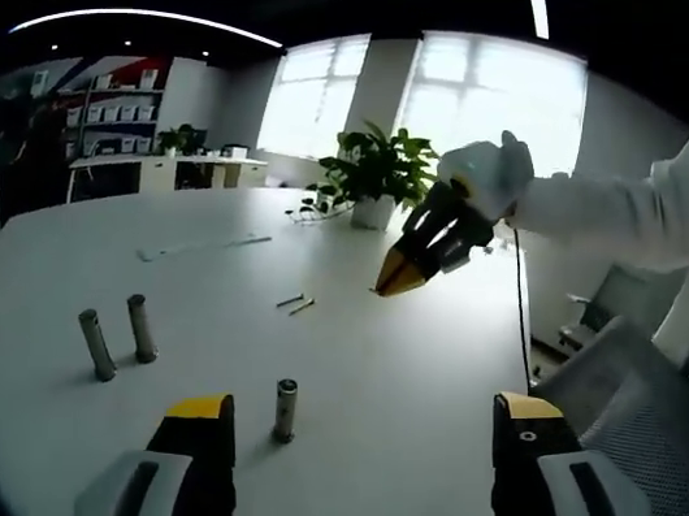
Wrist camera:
farther from camera (point column 289, row 276 vs point column 407, row 164):
point column 407, row 164
farther from camera (point column 182, row 94 vs point column 430, row 371):
point column 182, row 94
farther from camera (point column 304, row 254 vs point column 134, row 259):
point column 304, row 254
point column 430, row 371 to point column 256, row 185 dist (cm):
328.7
straight-line distance point column 304, row 254 to point column 289, row 276 (cm):
11.6
sensor-to-point column 256, row 185 distance (cm):
318.6
point-to-point distance point column 182, row 94–point column 134, row 259 (cm):
514.2
